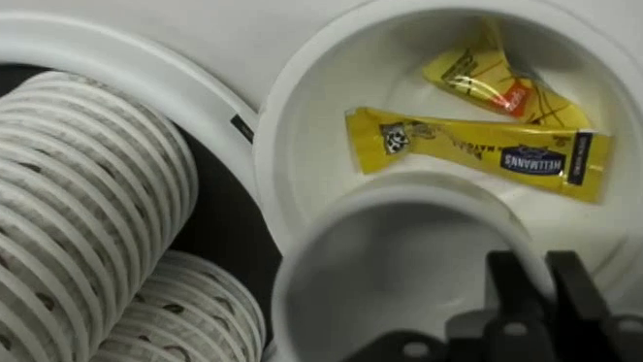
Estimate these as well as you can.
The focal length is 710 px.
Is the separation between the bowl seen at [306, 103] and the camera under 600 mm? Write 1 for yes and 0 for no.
1
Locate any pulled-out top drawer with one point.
This photo doesn't show any pulled-out top drawer.
